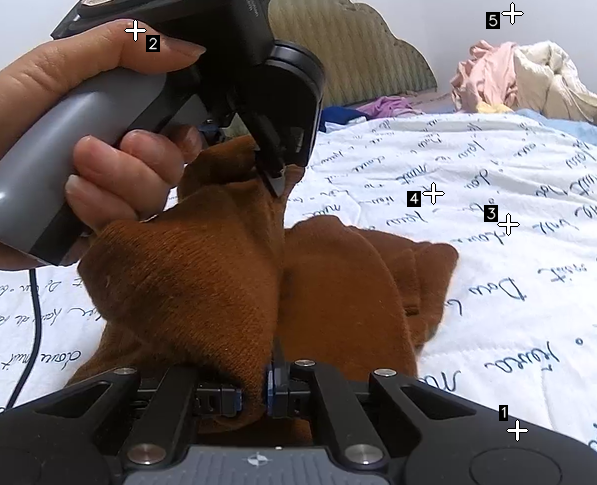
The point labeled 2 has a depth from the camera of 9.9 centimeters.
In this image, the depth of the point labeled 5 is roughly 148.8 centimeters.
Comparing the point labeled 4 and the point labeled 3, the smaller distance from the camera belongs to the point labeled 3.
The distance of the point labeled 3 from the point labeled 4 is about 10.4 centimeters.
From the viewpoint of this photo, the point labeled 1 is 5.7 centimeters away.
